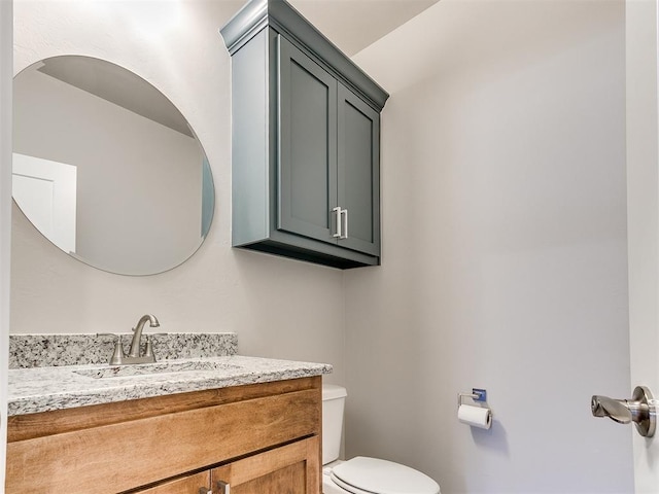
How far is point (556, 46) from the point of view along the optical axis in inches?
71.1

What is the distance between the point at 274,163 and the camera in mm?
1737

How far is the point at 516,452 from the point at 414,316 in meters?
0.70

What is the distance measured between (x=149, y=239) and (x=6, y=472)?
0.97 m

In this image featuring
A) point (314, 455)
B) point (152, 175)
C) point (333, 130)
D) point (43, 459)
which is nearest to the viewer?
point (43, 459)

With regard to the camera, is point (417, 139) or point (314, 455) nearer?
point (314, 455)

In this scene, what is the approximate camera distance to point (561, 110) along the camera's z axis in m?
1.76

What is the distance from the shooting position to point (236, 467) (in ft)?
3.65

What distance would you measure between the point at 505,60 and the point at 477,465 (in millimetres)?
1742

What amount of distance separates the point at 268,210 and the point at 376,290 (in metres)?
0.87

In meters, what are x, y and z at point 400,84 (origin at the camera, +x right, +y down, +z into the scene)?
(0.37, -0.85, 2.35)

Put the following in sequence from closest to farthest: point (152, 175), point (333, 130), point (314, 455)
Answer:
point (314, 455), point (152, 175), point (333, 130)

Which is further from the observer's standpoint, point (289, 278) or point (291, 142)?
point (289, 278)

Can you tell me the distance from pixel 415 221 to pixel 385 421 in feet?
3.30

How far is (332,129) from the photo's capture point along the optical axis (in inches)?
79.0

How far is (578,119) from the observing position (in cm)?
172

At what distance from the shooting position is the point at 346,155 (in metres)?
2.12

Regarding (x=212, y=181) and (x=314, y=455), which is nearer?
(x=314, y=455)

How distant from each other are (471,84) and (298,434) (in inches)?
65.5

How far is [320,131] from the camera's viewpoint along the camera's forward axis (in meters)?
1.95

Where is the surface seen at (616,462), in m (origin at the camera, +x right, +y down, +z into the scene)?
(0.98, 0.74, 1.53)

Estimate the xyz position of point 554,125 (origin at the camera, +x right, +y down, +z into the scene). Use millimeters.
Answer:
(892, -484, 1775)

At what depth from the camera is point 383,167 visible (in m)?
2.37
